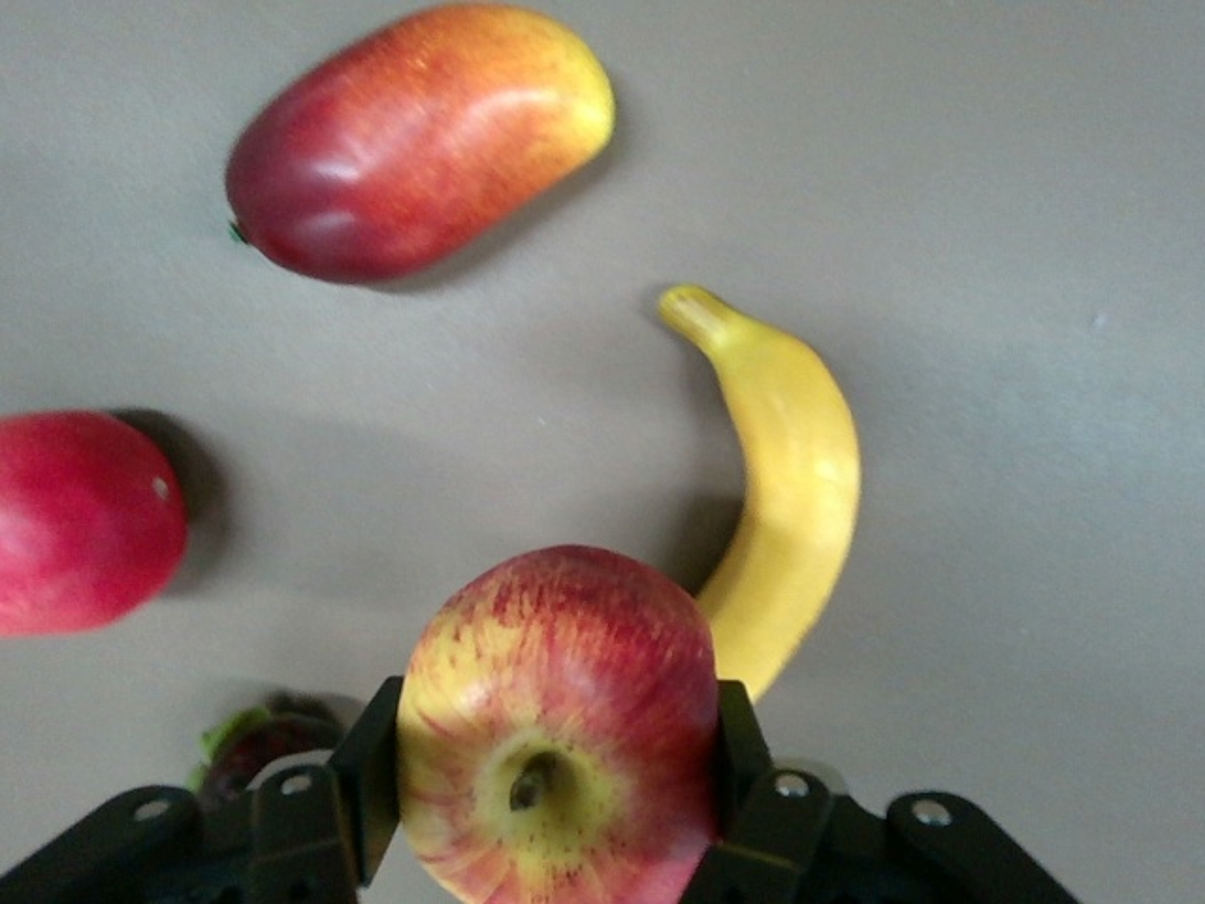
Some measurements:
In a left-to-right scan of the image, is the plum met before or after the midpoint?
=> Before
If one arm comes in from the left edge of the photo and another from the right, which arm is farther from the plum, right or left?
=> Right
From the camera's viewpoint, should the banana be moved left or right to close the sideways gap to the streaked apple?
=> Left
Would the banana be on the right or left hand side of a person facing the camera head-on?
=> Left
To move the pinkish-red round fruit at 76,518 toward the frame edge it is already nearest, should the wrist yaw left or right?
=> Right
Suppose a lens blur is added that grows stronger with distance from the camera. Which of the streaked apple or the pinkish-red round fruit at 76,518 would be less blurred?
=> The streaked apple
